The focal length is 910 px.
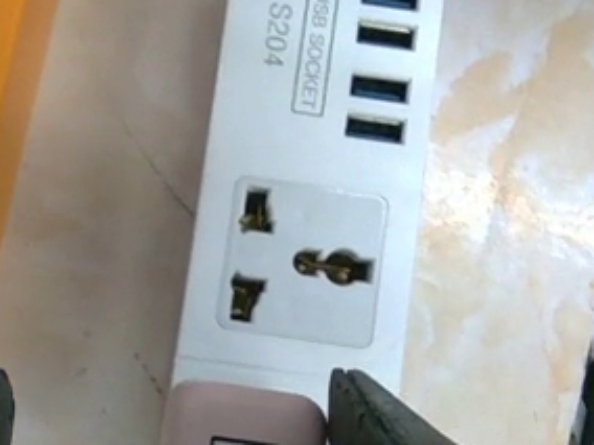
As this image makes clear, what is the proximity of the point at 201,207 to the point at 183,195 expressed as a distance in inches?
1.31

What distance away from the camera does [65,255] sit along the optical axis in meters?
0.22

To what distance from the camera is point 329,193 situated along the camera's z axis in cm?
20.0

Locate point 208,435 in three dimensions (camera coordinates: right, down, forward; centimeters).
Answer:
(-1.5, 3.4, 14.3)

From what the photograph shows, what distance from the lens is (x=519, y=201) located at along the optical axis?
0.783 feet

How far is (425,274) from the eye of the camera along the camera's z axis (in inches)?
9.13

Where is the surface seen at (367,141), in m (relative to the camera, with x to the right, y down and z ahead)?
(0.014, -0.018, 0.204)

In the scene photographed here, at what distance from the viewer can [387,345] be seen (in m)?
0.20

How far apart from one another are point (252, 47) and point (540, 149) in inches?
3.29

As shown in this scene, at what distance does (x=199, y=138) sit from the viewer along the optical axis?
0.756ft

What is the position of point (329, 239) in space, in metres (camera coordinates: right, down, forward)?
(0.006, 0.004, 0.198)

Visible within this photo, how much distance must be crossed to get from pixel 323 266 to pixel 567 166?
0.08 metres

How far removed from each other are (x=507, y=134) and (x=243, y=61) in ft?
0.25

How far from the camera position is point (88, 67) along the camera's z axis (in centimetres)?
23.0

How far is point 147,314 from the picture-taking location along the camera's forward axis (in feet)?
0.72

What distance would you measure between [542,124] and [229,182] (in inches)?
3.59

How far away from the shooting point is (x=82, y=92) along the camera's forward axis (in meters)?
0.23
